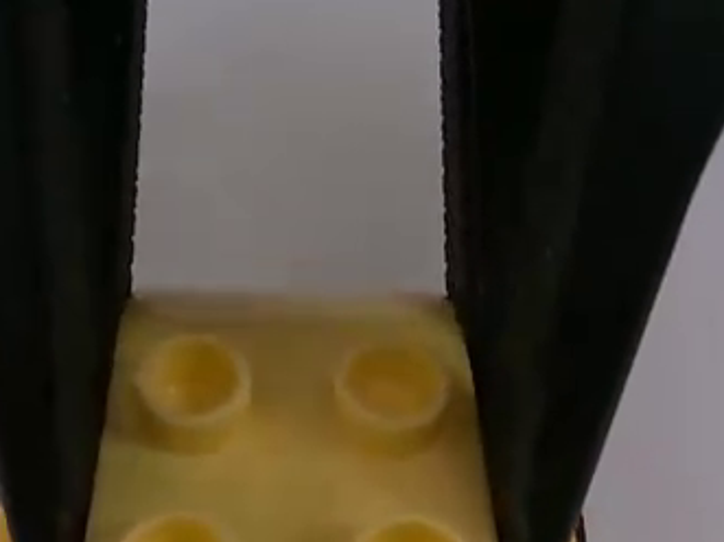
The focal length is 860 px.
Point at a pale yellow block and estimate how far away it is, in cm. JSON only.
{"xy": [292, 470], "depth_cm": 7.1}
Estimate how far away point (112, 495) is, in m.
0.070
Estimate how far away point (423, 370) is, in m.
0.075
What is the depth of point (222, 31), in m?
0.182
